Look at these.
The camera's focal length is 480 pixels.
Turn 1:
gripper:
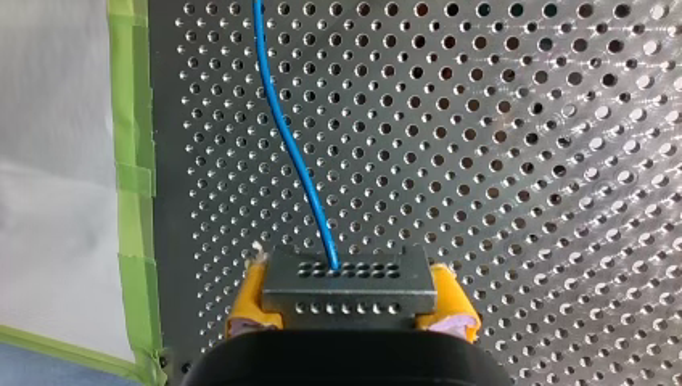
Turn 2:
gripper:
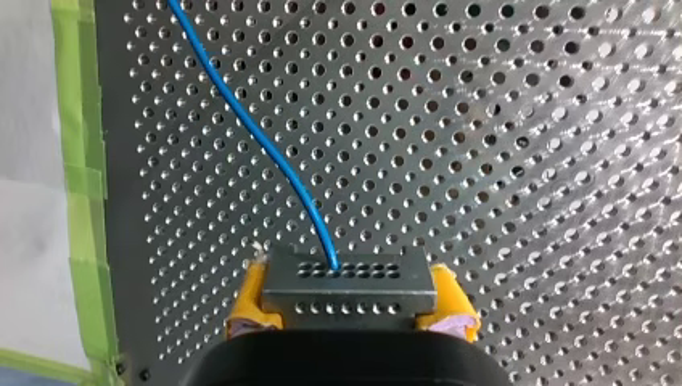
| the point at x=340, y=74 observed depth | 13.0in. |
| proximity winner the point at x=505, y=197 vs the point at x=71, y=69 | The point at x=505, y=197. |
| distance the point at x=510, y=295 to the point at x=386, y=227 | 3.9in. |
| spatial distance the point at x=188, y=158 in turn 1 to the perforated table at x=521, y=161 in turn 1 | 10.3in. |
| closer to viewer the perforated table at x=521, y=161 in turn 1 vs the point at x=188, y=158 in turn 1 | The perforated table at x=521, y=161 in turn 1. |
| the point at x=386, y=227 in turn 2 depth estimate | 13.8in. |
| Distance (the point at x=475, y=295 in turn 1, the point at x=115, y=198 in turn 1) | 12.9in. |
